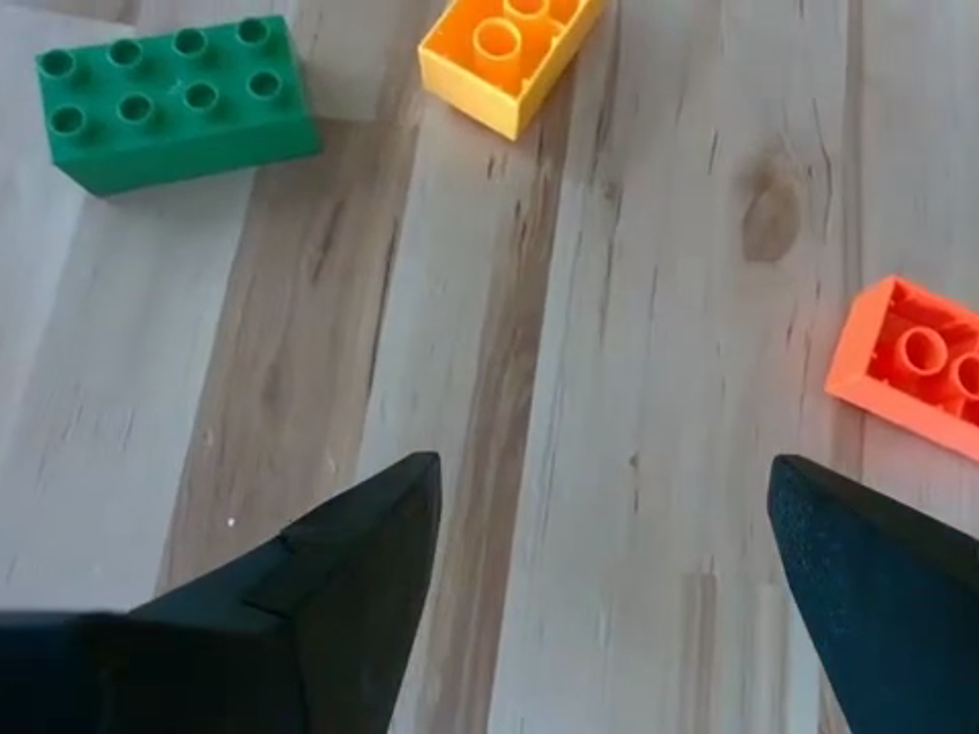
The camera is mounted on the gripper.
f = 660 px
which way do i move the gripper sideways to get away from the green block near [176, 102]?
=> right
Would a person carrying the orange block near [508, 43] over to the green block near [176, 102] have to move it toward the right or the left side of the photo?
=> left
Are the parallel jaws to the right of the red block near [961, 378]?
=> no
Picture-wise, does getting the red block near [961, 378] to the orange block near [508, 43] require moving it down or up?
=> up
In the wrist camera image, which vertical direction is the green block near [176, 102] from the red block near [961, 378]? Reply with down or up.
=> up
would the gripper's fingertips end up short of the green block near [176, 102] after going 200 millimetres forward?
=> no
